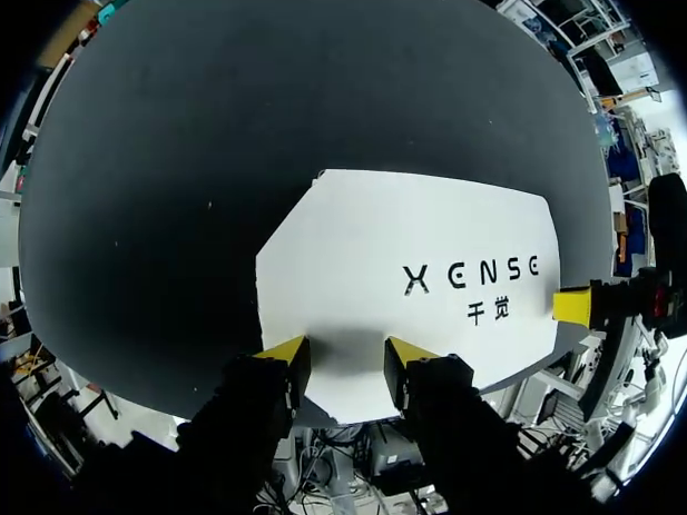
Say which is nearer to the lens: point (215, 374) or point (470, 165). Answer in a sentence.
Measured from the camera, the closer of point (215, 374) and point (470, 165) is point (215, 374).
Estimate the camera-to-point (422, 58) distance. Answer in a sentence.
From where the picture was taken, point (422, 58) is about 16cm away.
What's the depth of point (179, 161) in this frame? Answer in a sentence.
Point (179, 161) sits 13cm from the camera.
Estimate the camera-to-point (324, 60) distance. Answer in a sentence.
In this image, the depth of point (324, 60) is roughly 15cm.
